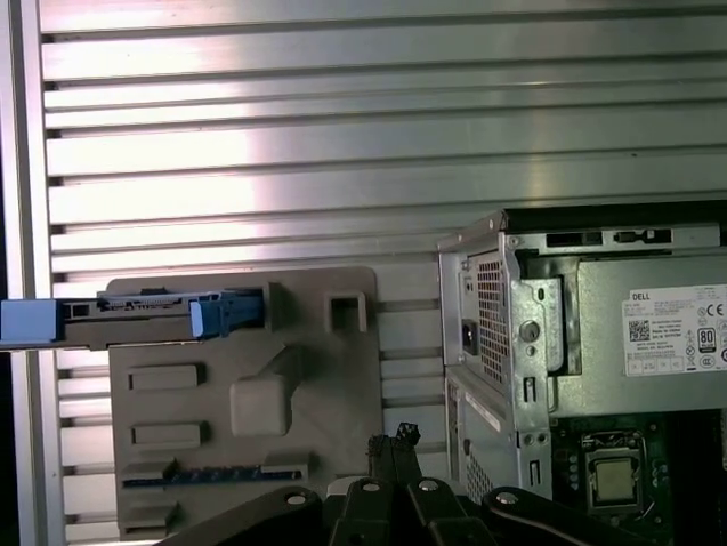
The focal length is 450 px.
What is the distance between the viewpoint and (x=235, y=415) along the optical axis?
227 millimetres

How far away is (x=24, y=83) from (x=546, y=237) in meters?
0.424

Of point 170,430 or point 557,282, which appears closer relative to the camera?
point 557,282

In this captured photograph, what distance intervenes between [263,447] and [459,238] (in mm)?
228

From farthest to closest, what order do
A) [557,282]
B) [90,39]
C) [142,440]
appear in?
[90,39] > [142,440] > [557,282]

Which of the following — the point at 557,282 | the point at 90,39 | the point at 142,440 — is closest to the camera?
the point at 557,282

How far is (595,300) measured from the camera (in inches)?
8.59

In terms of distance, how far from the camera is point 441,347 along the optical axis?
0.375 m

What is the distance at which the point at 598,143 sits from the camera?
0.382 m

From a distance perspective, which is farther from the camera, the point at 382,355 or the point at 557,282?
the point at 382,355

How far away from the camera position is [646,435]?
358mm

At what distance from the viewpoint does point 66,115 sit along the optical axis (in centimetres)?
37.3

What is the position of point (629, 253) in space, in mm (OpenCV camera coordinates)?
(127, -10, 213)

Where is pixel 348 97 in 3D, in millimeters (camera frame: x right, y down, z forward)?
(-12, -146, 378)

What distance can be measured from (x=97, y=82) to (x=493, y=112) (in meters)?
0.332

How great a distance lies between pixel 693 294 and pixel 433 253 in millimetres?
190

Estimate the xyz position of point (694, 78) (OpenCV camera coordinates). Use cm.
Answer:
(28.4, -16.7, 38.5)

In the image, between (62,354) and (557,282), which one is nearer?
(557,282)

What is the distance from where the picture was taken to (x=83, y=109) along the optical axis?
373 mm

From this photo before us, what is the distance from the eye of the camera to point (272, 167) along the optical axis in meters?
0.376

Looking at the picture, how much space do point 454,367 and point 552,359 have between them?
0.503 feet

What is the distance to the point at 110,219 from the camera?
372 millimetres

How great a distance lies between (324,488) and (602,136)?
373 mm
